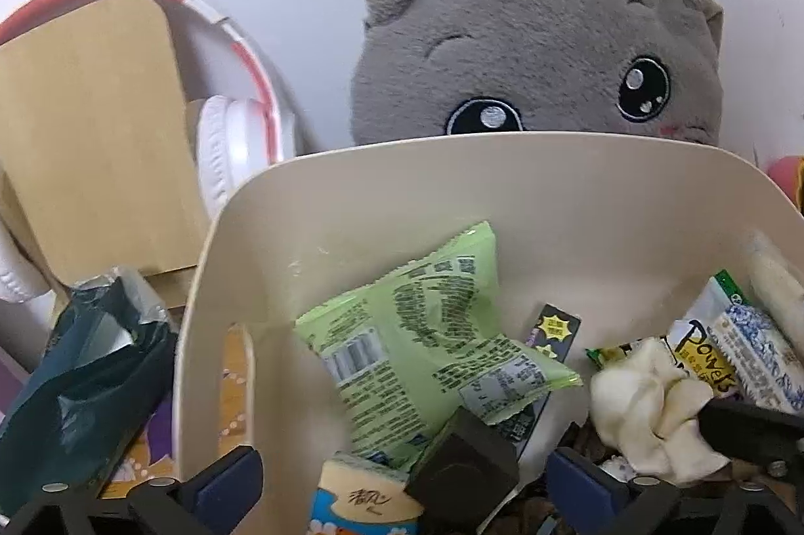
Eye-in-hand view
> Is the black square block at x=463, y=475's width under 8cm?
Yep.
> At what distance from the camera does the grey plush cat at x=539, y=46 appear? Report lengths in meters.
I'd estimate 0.208m.
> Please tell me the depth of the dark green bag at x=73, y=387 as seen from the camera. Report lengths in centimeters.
Estimated at 21.2cm.
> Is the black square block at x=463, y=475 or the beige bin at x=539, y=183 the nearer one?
That would be the black square block.
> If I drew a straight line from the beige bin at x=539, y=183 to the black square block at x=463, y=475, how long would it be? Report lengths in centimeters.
About 15.3cm, straight-line.
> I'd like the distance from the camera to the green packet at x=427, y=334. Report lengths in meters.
Looks like 0.216m.
